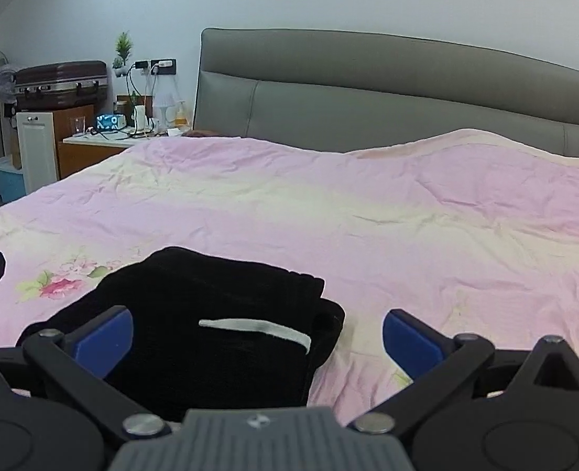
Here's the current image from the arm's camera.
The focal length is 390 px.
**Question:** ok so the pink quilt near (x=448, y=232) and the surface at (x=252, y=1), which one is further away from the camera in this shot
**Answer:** the surface at (x=252, y=1)

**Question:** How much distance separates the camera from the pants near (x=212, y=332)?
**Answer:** approx. 43.3 cm

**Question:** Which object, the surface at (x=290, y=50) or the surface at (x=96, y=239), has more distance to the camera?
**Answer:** the surface at (x=290, y=50)

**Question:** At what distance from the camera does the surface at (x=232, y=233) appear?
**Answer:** approx. 81.6 cm

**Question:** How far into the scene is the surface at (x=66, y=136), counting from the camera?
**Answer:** approx. 188.5 cm

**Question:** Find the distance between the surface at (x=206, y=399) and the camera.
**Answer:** approx. 37.2 cm

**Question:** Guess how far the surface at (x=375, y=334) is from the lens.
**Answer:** approx. 54.4 cm

